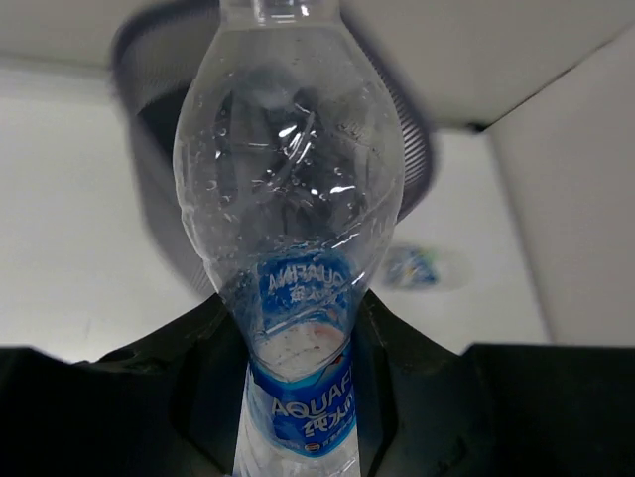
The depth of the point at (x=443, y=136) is 0.861m.
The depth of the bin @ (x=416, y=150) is 0.360m.
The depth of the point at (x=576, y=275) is 0.720m.
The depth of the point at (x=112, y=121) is 0.563m.
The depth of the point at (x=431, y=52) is 0.637m.
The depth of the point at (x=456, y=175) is 0.839m.
